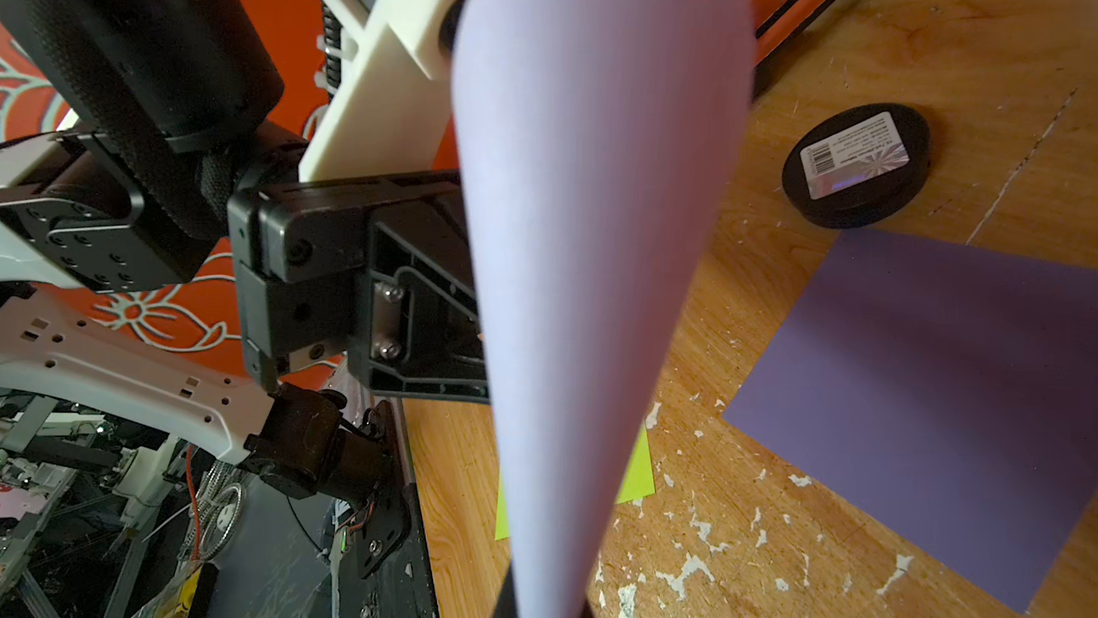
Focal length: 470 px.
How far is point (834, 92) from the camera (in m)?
0.38
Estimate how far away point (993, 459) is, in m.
0.21
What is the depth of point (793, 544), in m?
0.24
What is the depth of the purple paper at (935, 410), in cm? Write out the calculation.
True size ≈ 14.5 cm
Endpoints: (873, 516), (1025, 258)
Size in the image = sqrt((1025 - 873)^2 + (516 - 258)^2) = 299 px
Depth = focal length * true size / size in the image = 470 * 14.5 / 299 = 22.8 cm
